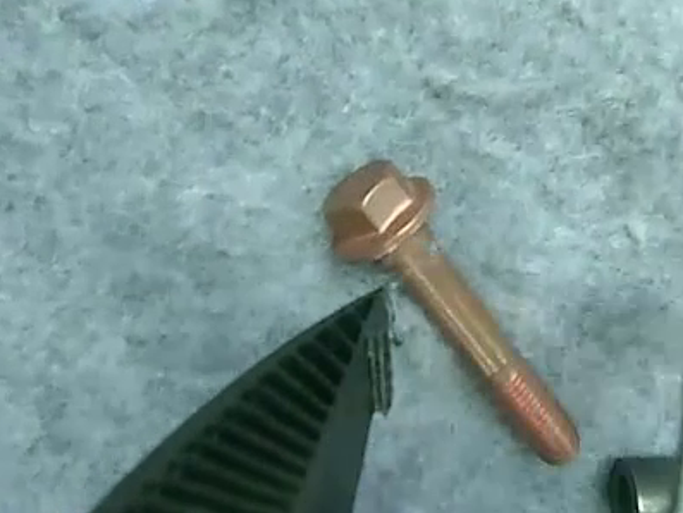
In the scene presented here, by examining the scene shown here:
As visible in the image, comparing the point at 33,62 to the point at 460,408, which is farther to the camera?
the point at 460,408

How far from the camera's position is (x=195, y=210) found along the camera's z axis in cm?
14.3

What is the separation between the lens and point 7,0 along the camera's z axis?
0.13 meters

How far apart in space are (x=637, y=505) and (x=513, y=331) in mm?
43

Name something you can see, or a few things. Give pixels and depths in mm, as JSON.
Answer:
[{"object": "bolt", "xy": [441, 303], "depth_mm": 146}]

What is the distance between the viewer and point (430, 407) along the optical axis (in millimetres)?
160

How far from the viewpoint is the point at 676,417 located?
0.16 metres

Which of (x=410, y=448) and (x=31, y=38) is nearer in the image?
(x=31, y=38)

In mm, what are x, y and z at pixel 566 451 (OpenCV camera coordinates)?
(46, 40, 157)

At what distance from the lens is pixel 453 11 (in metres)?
0.13

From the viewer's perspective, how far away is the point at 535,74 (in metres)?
0.14

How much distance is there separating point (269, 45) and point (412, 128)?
0.095 ft

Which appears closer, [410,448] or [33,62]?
[33,62]

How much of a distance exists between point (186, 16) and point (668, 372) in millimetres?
117

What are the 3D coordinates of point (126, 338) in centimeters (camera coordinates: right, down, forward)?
(-4.0, 1.5, 15.1)

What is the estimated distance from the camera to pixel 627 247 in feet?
0.49

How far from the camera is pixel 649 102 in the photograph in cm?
13.8

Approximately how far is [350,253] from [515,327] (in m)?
0.04
